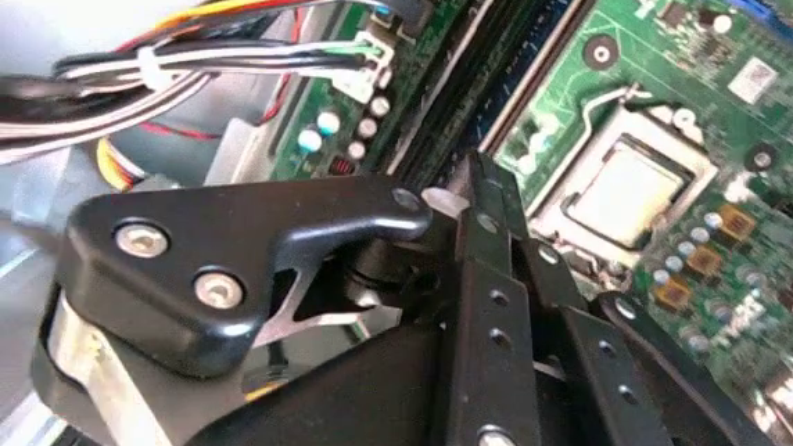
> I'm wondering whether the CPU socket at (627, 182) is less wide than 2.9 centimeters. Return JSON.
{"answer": false}
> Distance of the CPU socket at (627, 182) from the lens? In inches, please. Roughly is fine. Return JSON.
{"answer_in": 8}
